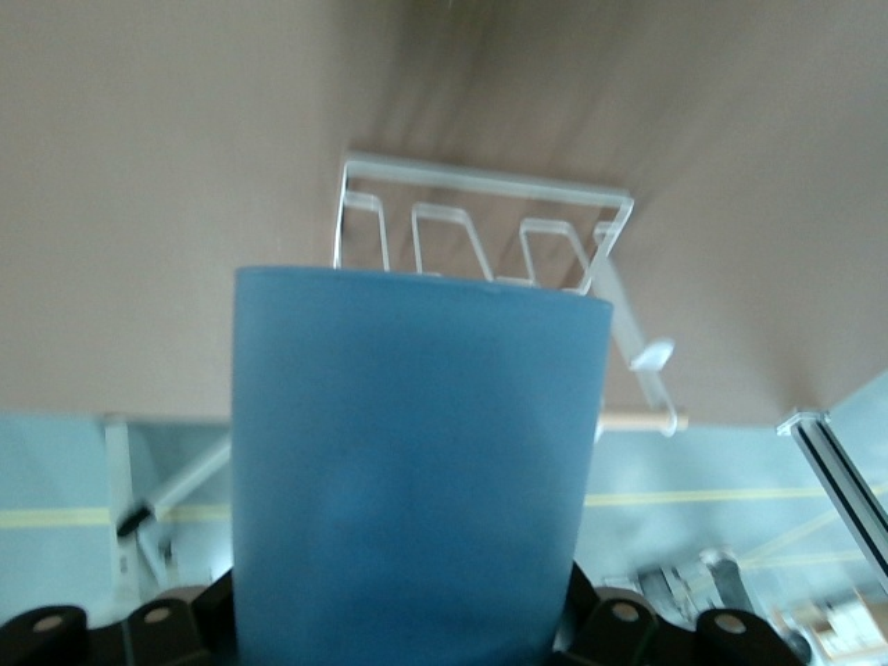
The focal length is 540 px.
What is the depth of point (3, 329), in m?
0.444
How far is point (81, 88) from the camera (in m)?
0.311
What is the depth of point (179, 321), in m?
0.465
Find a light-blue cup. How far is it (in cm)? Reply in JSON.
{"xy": [415, 472], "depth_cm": 8.0}
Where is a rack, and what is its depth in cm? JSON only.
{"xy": [480, 207], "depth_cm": 41.8}
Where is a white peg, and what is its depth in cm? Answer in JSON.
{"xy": [650, 357], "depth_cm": 33.3}
